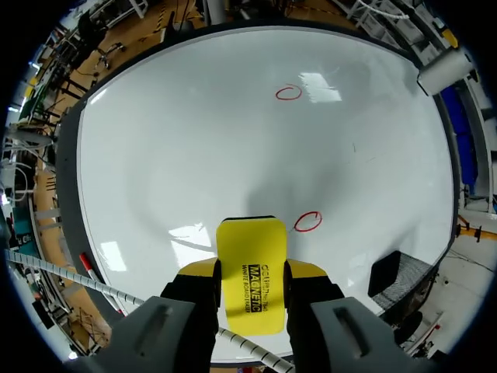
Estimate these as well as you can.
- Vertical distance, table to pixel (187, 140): 0 cm
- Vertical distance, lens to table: 18 cm
